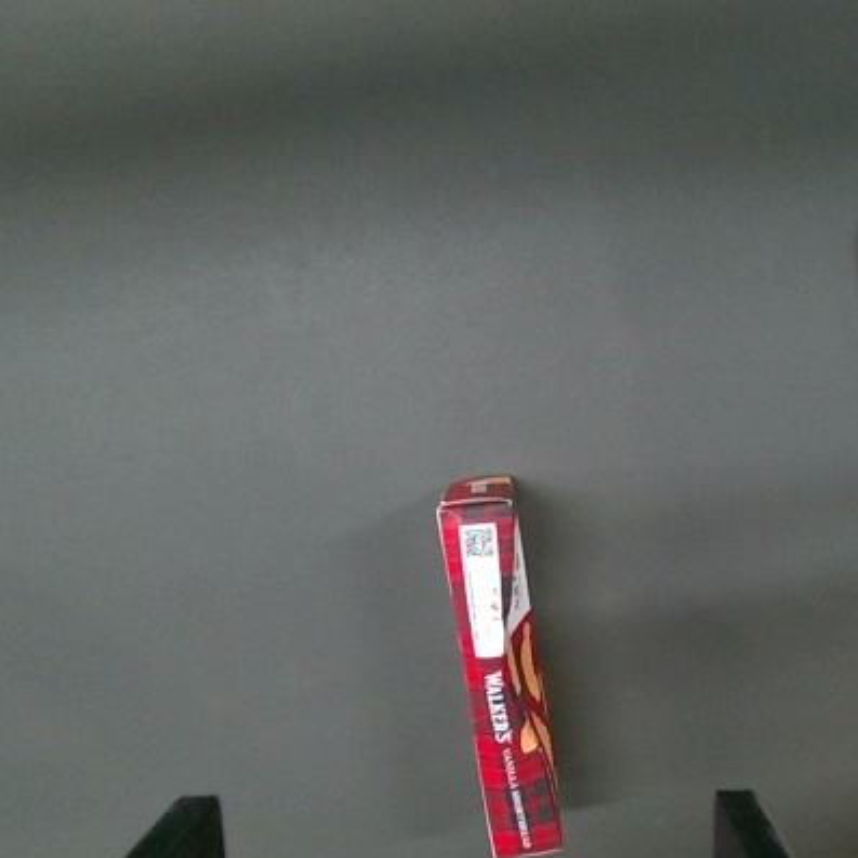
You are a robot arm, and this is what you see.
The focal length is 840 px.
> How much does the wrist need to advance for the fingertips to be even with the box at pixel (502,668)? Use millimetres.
Roughly 291 mm.
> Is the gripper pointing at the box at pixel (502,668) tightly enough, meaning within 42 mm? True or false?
False
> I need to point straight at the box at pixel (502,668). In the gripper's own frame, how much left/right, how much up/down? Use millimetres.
1 mm right, 73 mm down.
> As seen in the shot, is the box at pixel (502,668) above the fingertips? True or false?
True.
